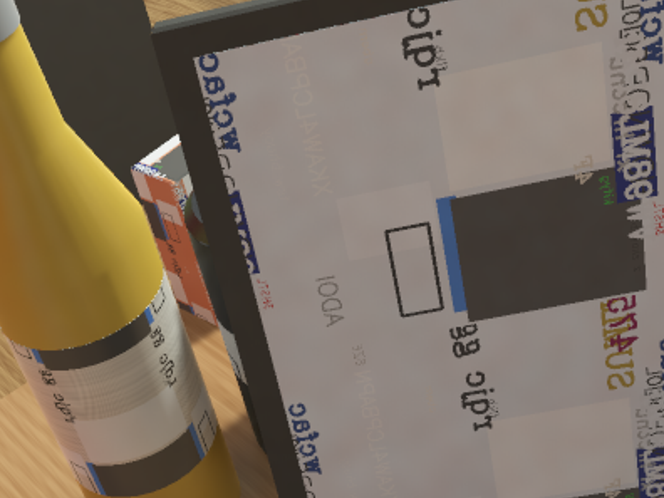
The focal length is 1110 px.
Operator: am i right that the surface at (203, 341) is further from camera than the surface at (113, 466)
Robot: Yes.
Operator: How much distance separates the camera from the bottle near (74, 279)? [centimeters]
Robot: 34.2 cm.
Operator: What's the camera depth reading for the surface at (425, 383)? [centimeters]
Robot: 32.3 cm.
